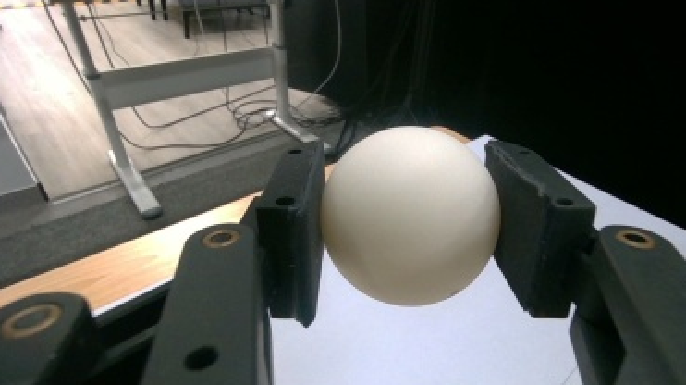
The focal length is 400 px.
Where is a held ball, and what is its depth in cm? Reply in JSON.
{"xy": [411, 215], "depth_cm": 9.3}
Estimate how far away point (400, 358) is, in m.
0.326
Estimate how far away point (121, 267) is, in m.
0.412
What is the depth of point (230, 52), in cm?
174.9
